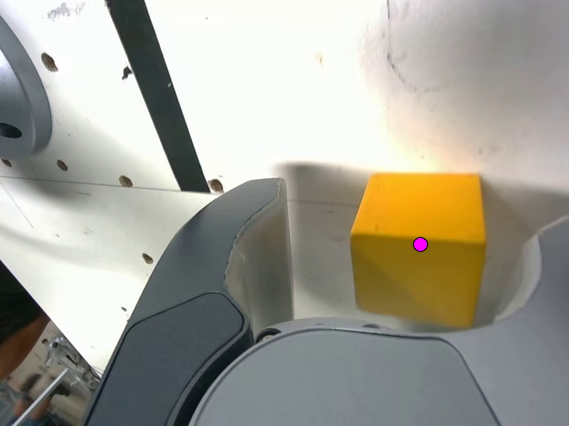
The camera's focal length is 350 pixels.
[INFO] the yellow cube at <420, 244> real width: 3.9 centimeters.
